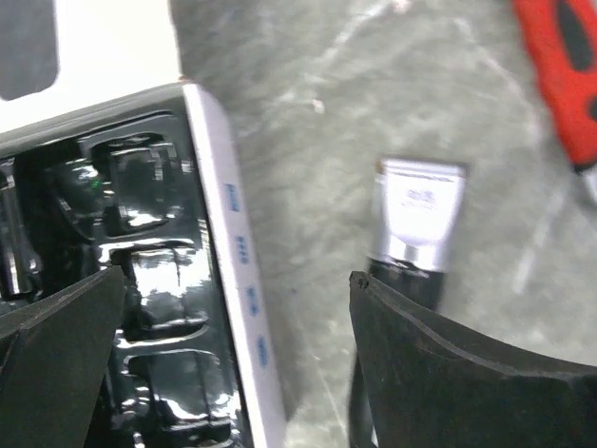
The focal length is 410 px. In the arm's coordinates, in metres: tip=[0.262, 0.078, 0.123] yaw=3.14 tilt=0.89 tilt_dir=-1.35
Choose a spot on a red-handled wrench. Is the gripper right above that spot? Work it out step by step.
Red-handled wrench: at (580, 76)
Where the gripper would land: (289, 253)
Offset right in the image ≈ 0.152 m
Offset up in the image ≈ 0.093 m
Image right, in the arm's axes = (cos(yaw), sin(yaw)) = (cos(3.14), sin(3.14)) = (-1.000, 0.002)
Image up, in the arm's axes = (-sin(yaw), cos(yaw)) = (-0.002, -1.000)
Move = offset right × image right + offset up × image up = 0.152 × (-1.000, 0.002) + 0.093 × (-0.002, -1.000) = (-0.152, -0.093) m
Goal = tip + move = (0.262, 0.078) + (-0.152, -0.093) = (0.110, -0.015) m
Length of the move = √((-0.152)² + (-0.093)²) = 0.178 m
Lined up (within 0.02 m)? 0.178 ≥ 0.02, so no
